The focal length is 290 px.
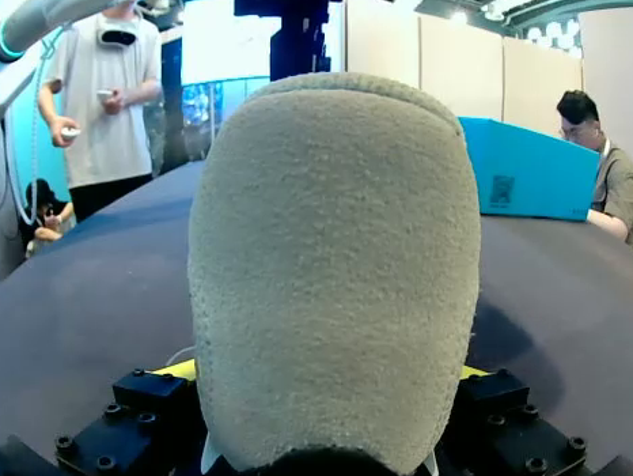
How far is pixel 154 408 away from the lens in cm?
5.9

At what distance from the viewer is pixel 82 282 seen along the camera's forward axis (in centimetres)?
20.6

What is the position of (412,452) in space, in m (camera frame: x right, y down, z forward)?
(0.023, 0.050, 0.051)

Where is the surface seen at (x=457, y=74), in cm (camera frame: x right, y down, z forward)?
(112.1, -134.6, 184.4)

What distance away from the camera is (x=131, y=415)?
0.06 m

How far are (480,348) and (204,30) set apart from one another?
210.3 centimetres

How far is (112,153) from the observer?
76.4cm

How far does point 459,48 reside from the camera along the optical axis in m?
1.75

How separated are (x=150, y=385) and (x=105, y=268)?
9.22 inches

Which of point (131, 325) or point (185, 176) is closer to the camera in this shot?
point (131, 325)

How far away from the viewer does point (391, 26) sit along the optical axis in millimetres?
1652

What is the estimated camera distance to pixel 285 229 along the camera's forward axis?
55 millimetres

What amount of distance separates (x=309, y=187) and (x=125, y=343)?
16.9 cm

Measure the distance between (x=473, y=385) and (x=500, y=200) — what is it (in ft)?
1.26

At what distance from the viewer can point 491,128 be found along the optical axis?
1.053 ft

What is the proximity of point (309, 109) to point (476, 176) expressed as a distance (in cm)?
40.1

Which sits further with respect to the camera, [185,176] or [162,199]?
[185,176]

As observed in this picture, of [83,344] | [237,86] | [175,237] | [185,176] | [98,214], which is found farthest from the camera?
[237,86]

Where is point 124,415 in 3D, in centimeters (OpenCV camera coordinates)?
(-5.4, 4.8, 5.4)

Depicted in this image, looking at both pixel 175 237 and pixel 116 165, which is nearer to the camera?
pixel 175 237

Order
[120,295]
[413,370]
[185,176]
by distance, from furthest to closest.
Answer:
1. [185,176]
2. [120,295]
3. [413,370]

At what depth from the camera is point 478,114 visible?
6.440 ft

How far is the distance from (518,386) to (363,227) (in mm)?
68
